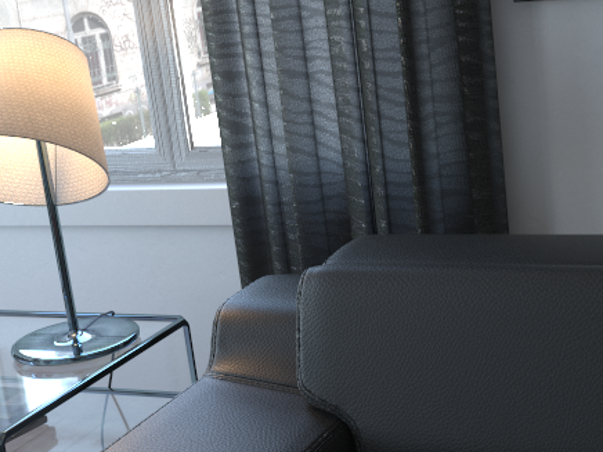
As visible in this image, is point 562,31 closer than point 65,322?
Yes

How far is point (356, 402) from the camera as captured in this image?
1869mm

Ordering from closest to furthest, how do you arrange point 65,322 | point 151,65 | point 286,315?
1. point 286,315
2. point 65,322
3. point 151,65

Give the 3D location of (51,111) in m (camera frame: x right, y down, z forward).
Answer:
(-0.42, -0.19, 2.11)

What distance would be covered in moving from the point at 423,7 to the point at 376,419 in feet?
2.81

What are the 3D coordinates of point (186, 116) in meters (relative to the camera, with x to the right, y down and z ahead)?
(-0.26, -0.25, 2.78)

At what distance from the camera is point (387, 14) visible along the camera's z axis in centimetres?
234

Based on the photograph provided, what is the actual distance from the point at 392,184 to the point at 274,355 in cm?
54

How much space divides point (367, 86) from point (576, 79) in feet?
1.32

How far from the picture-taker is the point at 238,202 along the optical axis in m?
2.60

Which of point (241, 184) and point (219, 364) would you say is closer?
point (219, 364)

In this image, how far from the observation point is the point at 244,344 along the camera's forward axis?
6.75 feet

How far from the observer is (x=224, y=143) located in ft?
8.44

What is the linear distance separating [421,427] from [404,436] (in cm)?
3

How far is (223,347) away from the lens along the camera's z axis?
2.07 m

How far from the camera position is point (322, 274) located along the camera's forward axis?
1912 millimetres

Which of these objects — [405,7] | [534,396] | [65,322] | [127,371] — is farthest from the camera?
[127,371]

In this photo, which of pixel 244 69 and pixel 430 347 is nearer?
pixel 430 347

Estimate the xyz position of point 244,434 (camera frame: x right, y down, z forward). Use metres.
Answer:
(-0.09, 0.31, 1.84)

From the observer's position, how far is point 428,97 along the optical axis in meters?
2.35

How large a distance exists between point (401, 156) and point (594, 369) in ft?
2.64

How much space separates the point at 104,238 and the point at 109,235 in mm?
19

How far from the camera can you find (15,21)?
295 centimetres
